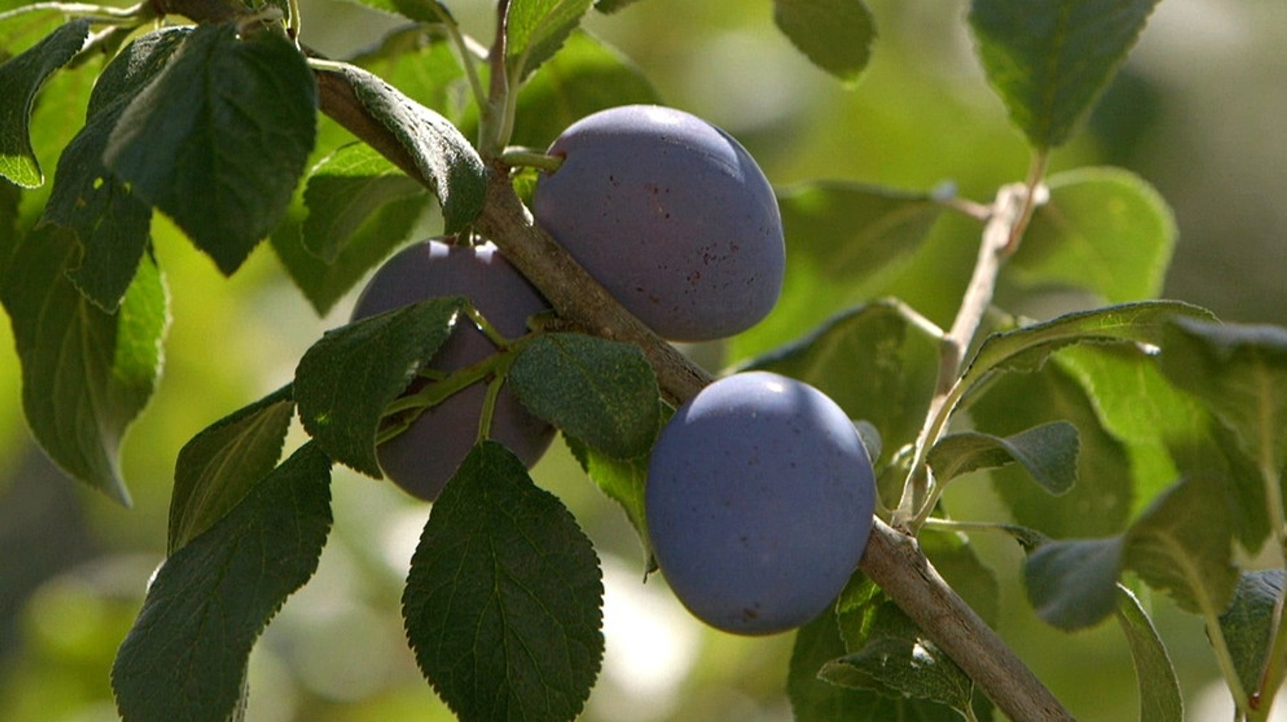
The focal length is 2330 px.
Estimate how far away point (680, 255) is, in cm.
41.0
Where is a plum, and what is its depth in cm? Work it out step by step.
Location: (760, 503)
Endpoints: (749, 633), (765, 371)
Size in the image = √((765 - 749)² + (633 - 371)²) = 262 px
Physical size ≈ 4.3 cm
Distance = focal length × physical size / size in the image = 2330 × 4.3 / 262 = 38.2 cm
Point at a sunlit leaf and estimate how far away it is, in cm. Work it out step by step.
Location: (503, 596)
Endpoints: (480, 445), (526, 719)
Size in the image = √((526 - 480)² + (719 - 445)²) = 278 px
Physical size ≈ 4.6 cm
Distance = focal length × physical size / size in the image = 2330 × 4.6 / 278 = 38.6 cm
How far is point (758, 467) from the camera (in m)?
0.38
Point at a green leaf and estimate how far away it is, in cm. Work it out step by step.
Location: (98, 186)
Endpoints: (90, 299), (139, 37)
Size in the image = √((139 - 90)² + (299 - 37)²) = 267 px
Physical size ≈ 4.3 cm
Distance = focal length × physical size / size in the image = 2330 × 4.3 / 267 = 37.5 cm
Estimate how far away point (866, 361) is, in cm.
52.7
